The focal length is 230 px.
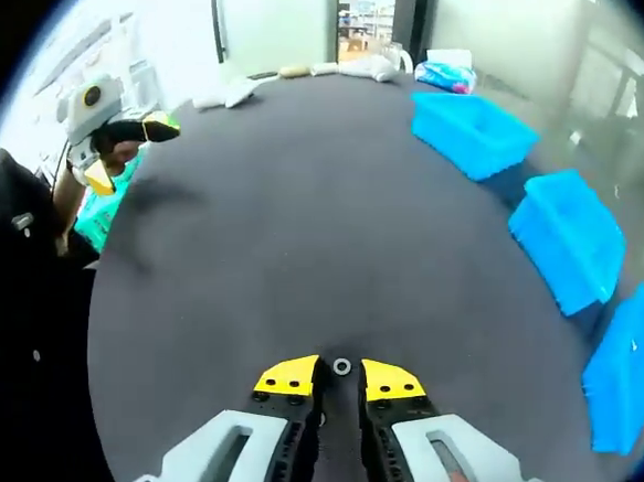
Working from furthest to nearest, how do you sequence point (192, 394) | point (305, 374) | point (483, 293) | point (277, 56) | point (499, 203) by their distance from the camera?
point (277, 56) > point (499, 203) > point (483, 293) > point (192, 394) > point (305, 374)

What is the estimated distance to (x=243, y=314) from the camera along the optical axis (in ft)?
0.447

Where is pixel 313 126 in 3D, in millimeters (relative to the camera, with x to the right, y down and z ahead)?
(-13, -143, 267)

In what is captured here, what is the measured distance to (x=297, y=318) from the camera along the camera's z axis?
13.4 centimetres

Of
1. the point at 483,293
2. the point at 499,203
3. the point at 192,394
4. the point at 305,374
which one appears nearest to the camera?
the point at 305,374

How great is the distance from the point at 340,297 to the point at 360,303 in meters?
0.013

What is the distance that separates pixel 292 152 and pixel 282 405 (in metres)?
0.225

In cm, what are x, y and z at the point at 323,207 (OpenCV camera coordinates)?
(0.1, -2.6, 18.4)

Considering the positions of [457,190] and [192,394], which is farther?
[457,190]

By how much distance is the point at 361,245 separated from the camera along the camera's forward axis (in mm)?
161

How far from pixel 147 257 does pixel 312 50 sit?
1.606 meters

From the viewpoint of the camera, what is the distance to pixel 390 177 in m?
0.204

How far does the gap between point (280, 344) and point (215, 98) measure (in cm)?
41.3

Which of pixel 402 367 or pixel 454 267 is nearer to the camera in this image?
pixel 402 367

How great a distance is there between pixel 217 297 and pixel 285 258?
5.5cm

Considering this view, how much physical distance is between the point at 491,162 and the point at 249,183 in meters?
0.242

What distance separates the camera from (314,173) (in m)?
0.210

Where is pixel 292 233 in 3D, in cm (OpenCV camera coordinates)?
(-2.2, -0.6, 17.1)

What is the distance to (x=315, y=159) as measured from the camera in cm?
22.3

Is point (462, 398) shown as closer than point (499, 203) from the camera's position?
Yes

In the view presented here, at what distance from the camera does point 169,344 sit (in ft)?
0.407

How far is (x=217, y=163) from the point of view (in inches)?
9.22

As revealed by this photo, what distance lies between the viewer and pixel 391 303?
13.6 centimetres
